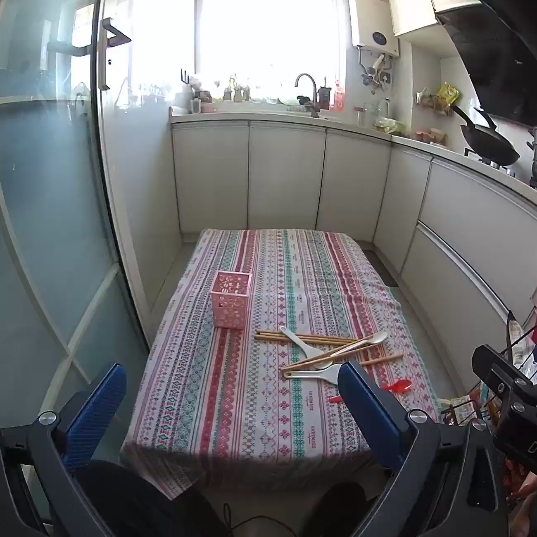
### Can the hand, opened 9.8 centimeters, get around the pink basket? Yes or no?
Yes.

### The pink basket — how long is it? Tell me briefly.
Estimated 11.9 centimeters.

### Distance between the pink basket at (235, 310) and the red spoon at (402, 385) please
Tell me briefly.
They're about 38.6 centimeters apart.

